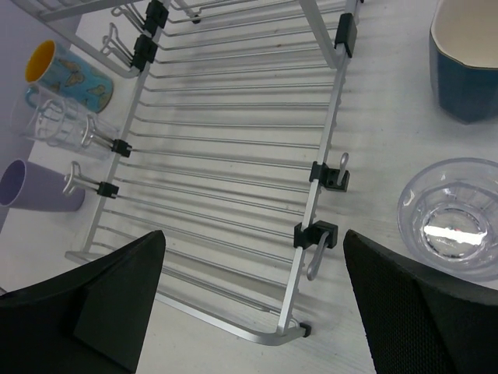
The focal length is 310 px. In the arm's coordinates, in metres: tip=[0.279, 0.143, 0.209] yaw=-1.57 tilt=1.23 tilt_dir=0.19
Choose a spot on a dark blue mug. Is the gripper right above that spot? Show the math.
Dark blue mug: at (467, 63)
Spot straight below the gripper: (320, 251)
Error right in the image ≈ 0.117 m
Error up in the image ≈ 0.115 m
Image right, in the arm's axes = (cos(yaw), sin(yaw)) = (cos(-1.57), sin(-1.57)) = (0.001, -1.000)
Image up, in the arm's axes = (-sin(yaw), cos(yaw)) = (1.000, 0.001)
Move = error right × image right + error up × image up = 0.117 × (0.001, -1.000) + 0.115 × (1.000, 0.001) = (0.115, -0.117) m
New position = tip + move = (0.279, 0.143) + (0.115, -0.117) = (0.394, 0.026) m
Length of the move = √(0.115² + (-0.117)²) = 0.164 m
Lined up (within 0.02 m)? 0.164 ≥ 0.02, so no
